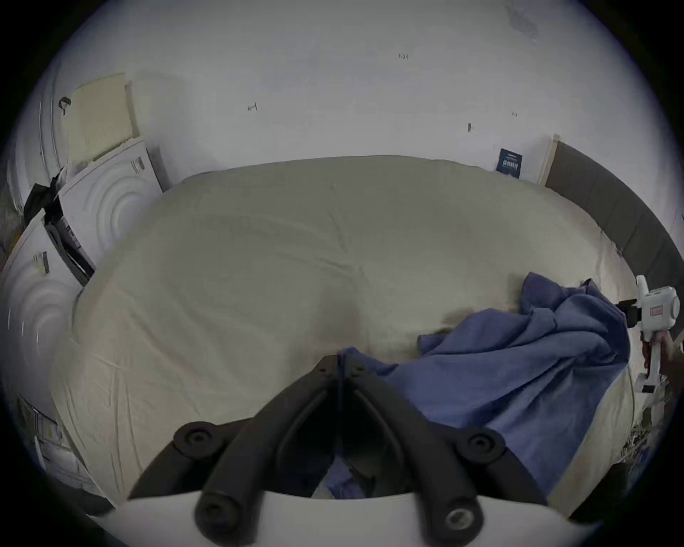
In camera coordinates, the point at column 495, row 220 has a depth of 37.3 centimeters.
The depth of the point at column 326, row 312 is 22.6 centimeters.
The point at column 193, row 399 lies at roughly 15.0 centimeters from the camera.
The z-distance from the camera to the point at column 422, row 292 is 24.2 centimeters.
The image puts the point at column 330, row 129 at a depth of 71.6 centimeters.
